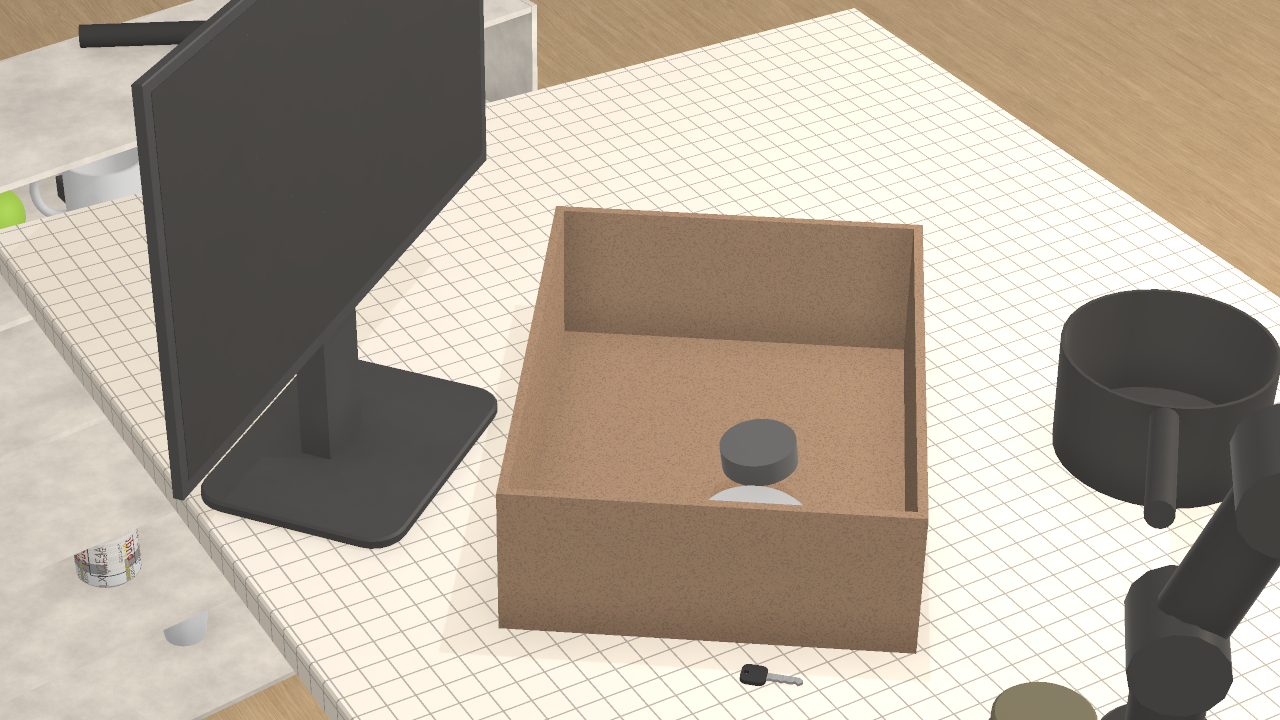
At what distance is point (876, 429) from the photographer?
213.1 centimetres

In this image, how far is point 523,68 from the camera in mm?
2982

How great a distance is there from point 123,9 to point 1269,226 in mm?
1980

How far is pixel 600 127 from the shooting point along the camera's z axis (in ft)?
8.369

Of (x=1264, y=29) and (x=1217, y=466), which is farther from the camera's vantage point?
(x=1264, y=29)

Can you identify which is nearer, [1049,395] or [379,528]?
[379,528]

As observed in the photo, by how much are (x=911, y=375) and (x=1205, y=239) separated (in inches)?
81.89

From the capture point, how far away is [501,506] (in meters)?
1.860

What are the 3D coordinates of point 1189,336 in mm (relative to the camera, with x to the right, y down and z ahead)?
(443, -19, 2152)

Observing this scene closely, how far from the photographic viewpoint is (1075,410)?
6.751 feet

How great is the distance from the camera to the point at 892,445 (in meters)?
2.113

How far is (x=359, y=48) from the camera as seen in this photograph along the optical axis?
6.362 feet

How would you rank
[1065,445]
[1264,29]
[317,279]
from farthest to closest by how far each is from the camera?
[1264,29]
[1065,445]
[317,279]

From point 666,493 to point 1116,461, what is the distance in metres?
0.346

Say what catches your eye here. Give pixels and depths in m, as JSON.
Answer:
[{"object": "key", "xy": [762, 676], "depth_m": 1.875}, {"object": "pot", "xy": [1166, 369], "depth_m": 2.174}]

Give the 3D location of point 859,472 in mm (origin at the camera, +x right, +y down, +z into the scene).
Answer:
(171, 88, 2082)

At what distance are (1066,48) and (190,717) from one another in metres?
2.149

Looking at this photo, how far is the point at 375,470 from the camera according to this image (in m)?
2.063
